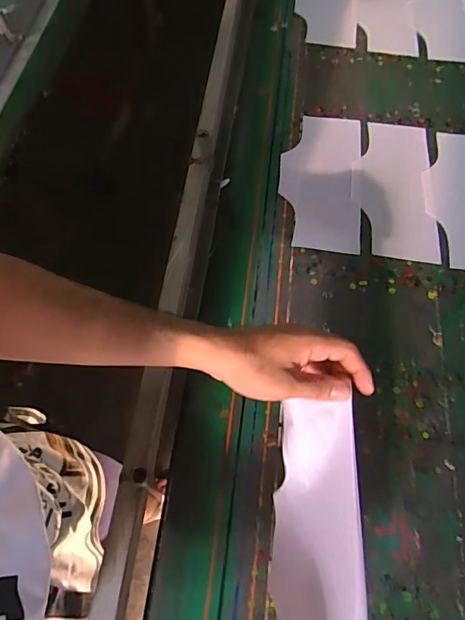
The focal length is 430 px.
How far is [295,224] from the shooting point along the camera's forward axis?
681 millimetres

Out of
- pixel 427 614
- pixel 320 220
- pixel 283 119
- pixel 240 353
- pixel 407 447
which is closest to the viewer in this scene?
pixel 240 353

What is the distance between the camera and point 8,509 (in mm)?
341

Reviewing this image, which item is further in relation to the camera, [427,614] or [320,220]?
[320,220]

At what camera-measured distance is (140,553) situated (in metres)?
1.210

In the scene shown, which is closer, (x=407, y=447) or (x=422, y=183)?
(x=407, y=447)

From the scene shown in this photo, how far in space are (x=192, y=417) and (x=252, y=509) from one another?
132mm

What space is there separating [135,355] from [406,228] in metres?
0.499

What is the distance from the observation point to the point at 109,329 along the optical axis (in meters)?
0.377

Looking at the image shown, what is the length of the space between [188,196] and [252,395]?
0.442 meters

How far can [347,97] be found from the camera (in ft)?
2.713

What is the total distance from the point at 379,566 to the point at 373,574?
1.1 cm

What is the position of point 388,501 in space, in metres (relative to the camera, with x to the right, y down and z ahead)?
(0.182, 0.223, 0.505)

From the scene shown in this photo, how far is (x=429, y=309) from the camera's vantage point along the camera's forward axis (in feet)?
2.062

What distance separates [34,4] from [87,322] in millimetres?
906

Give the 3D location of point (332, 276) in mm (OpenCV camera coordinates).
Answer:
(148, -49, 643)

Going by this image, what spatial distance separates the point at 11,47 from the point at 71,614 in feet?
3.047

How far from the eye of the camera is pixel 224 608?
46.1cm

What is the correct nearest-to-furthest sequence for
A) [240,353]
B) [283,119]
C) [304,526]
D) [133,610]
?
[240,353]
[304,526]
[283,119]
[133,610]

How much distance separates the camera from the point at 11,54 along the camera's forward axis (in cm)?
81.9

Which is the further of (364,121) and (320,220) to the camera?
(364,121)

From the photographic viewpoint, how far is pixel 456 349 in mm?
597

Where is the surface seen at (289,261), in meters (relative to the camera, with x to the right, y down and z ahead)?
(0.086, -0.073, 0.654)
